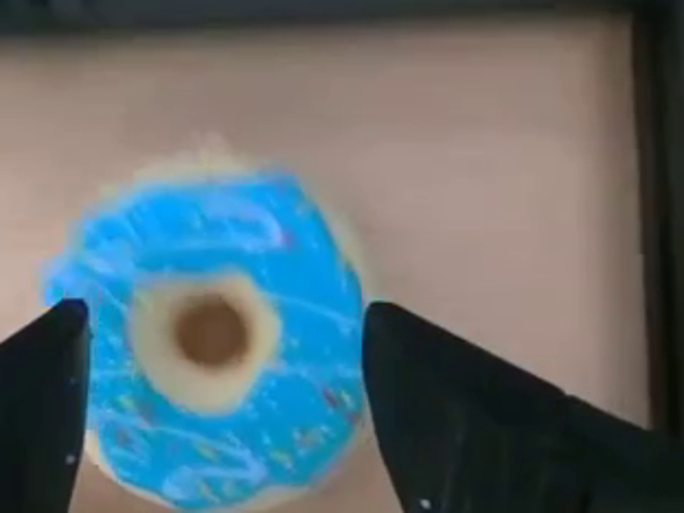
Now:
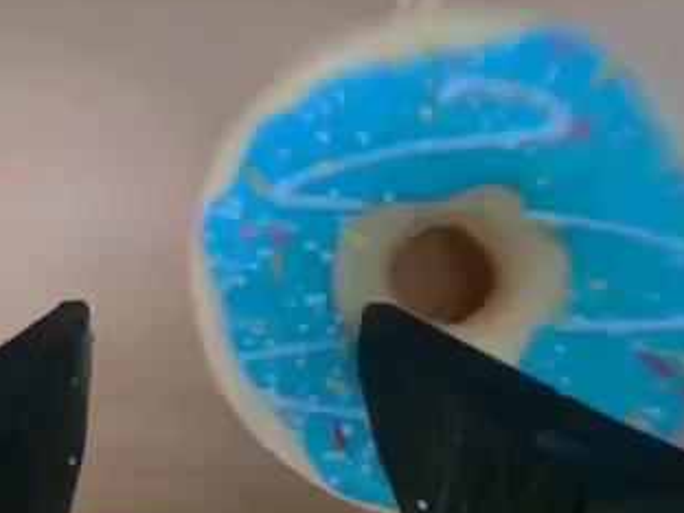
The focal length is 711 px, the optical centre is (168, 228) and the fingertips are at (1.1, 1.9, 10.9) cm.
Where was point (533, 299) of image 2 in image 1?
[261, 349]
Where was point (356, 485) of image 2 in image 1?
[136, 477]
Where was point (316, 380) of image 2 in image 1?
[114, 398]
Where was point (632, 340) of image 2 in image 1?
[314, 380]
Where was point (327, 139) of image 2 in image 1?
[133, 232]
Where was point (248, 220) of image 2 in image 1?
[76, 282]
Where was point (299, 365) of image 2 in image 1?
[106, 386]
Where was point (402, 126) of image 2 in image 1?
[182, 229]
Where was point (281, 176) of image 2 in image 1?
[101, 254]
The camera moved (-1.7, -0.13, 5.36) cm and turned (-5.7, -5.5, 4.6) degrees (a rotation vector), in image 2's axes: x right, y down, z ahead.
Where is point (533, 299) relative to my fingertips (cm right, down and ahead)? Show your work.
In image 1: (261, 349)
Lens distortion: small
Without the rotation = (261, 349) rotated by (5.7, 5.5, -4.6) degrees = (337, 268)
Parallax in x = 337 − 533 = -196 px
Pixels from centre = 337 − 168 = 169 px
Depth = (focal length × move right − pixels from centre × move ahead) / parallax = (711 × (-1.7) − 169 × 5.36) / (-196) = (-1208.7 − 905.84) / (-196) = -2114.54 / (-196) = 10.8 cm
Right of the camera = (x − centre x) × depth / focal length = (533 − 168) × 10.8 / 711 = 5.5 cm
Down from the camera = (y − centre y) × depth / focal length = (299 − 228) × 10.8 / 711 = 1.1 cm
From the fingertips = (right, down, depth) − fingertips = (5.5, 1.1, 10.8) − (1.1, 1.9, 10.9) = (4.4, -0.8, -0.1) cm
Between the fingers? maybe
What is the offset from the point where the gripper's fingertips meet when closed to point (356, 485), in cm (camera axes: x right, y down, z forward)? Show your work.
In image 1: (136, 477)
Lens distortion: small
Without the rotation = (136, 477) rotated by (5.7, 5.5, -4.6) degrees = (221, 399)
Parallax in x = 221 − 356 = -135 px
Pixels from centre = 221 − 168 = 53 px
Depth = (focal length × move right − pixels from centre × move ahead) / parallax = (711 × (-1.7) − 53 × 5.36) / (-135) = (-1208.7 − 284.08) / (-135) = -1492.78 / (-135) = 11.1 cm
Right of the camera = (x − centre x) × depth / focal length = (356 − 168) × 11.1 / 711 = 2.9 cm
Down from the camera = (y − centre y) × depth / focal length = (485 − 228) × 11.1 / 711 = 4.0 cm
From the fingertips = (right, down, depth) − fingertips = (2.9, 4.0, 11.1) − (1.1, 1.9, 10.9) = (1.8, 2.1, 0.2) cm
Between the fingers? no
